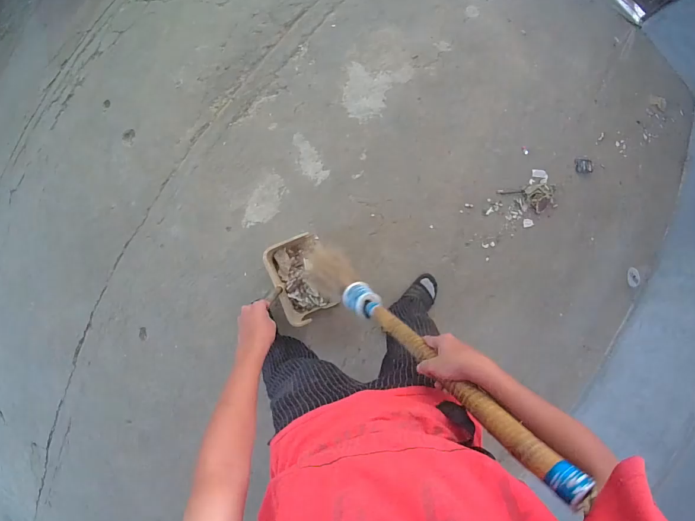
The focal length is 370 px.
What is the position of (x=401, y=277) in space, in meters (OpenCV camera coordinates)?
(0.201, 0.062, 1.344)

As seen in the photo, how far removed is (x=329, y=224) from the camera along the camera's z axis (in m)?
1.30

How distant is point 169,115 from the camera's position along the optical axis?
1.26 meters

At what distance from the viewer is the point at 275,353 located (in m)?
1.13

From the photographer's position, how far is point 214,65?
1.27 meters

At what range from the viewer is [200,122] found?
1.28 meters

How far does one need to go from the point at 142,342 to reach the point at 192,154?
78.1cm

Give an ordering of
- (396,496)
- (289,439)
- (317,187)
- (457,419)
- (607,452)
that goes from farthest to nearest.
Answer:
(317,187), (289,439), (457,419), (607,452), (396,496)

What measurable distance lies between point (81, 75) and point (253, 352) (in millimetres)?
1709

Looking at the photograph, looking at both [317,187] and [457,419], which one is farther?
[317,187]

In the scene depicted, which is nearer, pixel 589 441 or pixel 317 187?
pixel 589 441

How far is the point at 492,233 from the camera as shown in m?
1.31

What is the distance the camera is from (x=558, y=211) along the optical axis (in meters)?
1.31

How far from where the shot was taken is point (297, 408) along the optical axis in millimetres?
609

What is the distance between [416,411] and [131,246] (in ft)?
4.27

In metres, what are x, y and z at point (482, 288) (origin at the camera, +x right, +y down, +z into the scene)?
(0.525, 0.103, 1.351)

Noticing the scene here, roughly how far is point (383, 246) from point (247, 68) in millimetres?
892

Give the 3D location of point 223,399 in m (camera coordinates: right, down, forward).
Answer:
(-0.166, 0.185, 0.444)

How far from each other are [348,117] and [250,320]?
96.2cm

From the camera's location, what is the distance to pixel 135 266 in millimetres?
1297

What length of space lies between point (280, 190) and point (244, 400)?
95.2cm

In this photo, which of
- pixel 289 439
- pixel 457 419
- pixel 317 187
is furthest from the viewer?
pixel 317 187

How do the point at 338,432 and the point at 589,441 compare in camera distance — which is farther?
the point at 338,432
